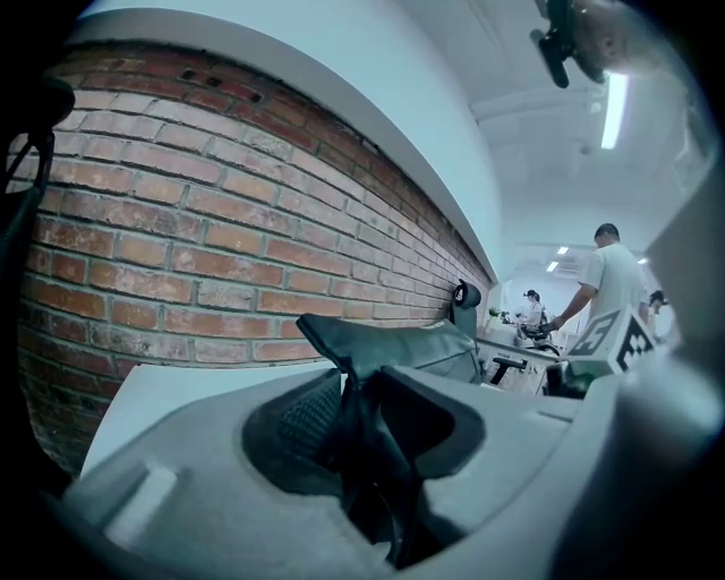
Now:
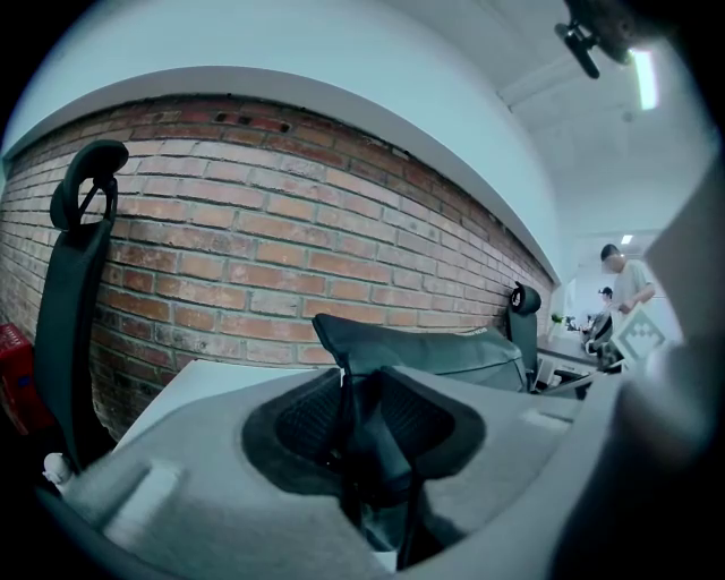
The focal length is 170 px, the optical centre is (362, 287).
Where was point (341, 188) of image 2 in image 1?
[307, 172]
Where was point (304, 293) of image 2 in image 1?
[259, 285]
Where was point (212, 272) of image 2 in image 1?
[154, 257]
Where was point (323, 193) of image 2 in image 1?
[287, 174]
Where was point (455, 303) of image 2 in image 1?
[407, 296]
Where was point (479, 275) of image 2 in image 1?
[429, 272]
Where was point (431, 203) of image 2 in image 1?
[392, 200]
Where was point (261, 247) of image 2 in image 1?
[211, 229]
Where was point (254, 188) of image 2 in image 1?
[211, 160]
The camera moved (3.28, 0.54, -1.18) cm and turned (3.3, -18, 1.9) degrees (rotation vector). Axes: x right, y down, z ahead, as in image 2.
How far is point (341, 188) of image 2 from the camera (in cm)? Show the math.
Same point in image 1: (307, 172)
Lens distortion: too large to triangulate
Depth: about 41.7 cm
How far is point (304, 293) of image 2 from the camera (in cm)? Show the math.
Same point in image 1: (259, 285)
Lens distortion: too large to triangulate
Depth: about 39.4 cm
